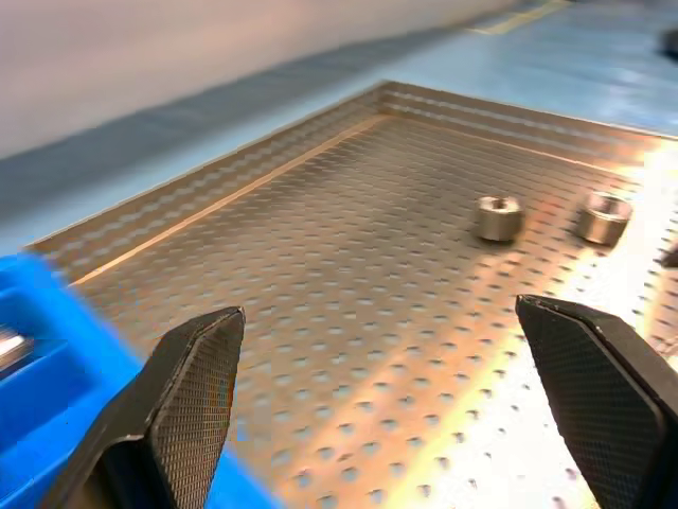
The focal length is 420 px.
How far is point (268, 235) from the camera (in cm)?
31.5
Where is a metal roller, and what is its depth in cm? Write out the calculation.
Location: (500, 214)
Edges: (476, 218), (523, 220)
Size in the image = √((523 - 476)² + (220 - 218)²) = 47 px
True size ≈ 3.3 cm
Depth = focal length · true size / size in the image = 420 · 3.3 / 47 = 29.5 cm
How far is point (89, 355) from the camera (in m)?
0.172
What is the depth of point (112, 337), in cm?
18.1
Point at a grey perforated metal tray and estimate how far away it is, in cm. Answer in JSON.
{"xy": [389, 389], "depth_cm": 21.3}
